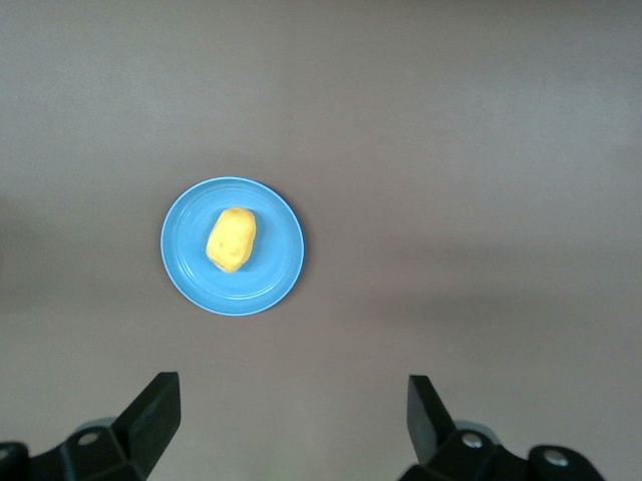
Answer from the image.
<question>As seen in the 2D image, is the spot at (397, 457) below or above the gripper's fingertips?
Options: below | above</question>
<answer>below</answer>
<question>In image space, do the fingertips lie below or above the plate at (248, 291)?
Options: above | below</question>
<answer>below</answer>
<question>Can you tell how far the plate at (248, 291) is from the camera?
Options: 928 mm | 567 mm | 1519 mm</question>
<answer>567 mm</answer>
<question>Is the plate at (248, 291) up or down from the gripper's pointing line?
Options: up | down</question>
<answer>down</answer>
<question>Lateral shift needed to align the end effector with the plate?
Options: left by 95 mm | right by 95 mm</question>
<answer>left by 95 mm</answer>
